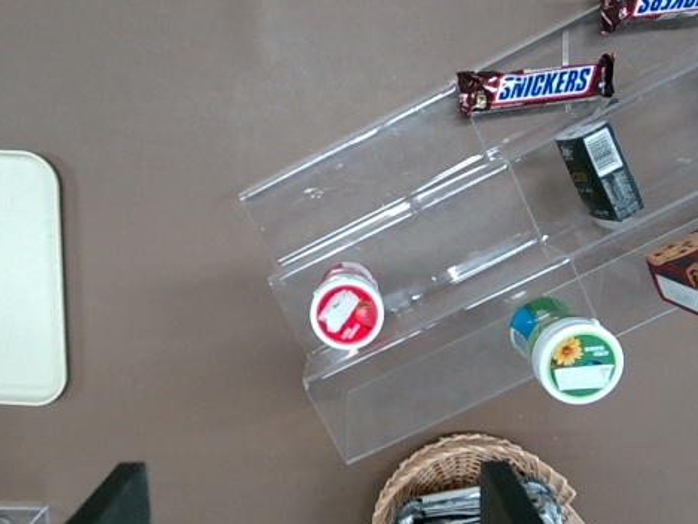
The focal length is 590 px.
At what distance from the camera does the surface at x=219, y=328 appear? 23.1 inches
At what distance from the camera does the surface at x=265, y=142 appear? 21.7 inches
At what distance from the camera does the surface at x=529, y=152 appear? 21.2 inches
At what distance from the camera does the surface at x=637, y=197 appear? 17.3 inches
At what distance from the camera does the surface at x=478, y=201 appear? 21.8 inches
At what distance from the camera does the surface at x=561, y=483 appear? 22.0 inches
